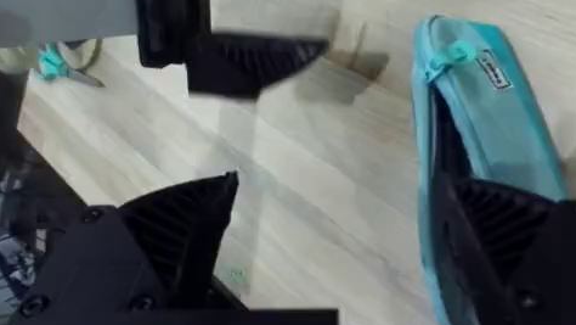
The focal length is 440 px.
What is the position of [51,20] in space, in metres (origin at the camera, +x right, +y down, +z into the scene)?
(-0.129, -0.079, 0.256)

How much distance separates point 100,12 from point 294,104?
0.221 m

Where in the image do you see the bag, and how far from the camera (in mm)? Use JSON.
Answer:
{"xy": [492, 115], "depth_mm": 266}

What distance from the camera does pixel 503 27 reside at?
32.8cm

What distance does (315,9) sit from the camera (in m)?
0.436

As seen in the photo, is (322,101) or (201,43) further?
(322,101)

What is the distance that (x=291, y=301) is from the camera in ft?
1.549

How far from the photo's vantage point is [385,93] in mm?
393

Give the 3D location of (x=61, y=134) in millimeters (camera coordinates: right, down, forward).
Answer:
(-360, -46, 750)

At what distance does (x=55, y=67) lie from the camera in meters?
0.736

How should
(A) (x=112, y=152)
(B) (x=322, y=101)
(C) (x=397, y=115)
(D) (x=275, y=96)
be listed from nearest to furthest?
(C) (x=397, y=115) < (B) (x=322, y=101) < (D) (x=275, y=96) < (A) (x=112, y=152)

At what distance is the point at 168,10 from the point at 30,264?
123.26 inches

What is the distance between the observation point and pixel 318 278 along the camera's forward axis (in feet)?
1.474

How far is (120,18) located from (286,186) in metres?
0.240

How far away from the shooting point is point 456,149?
276mm

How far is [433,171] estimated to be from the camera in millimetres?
270

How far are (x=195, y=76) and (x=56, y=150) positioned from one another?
541 mm
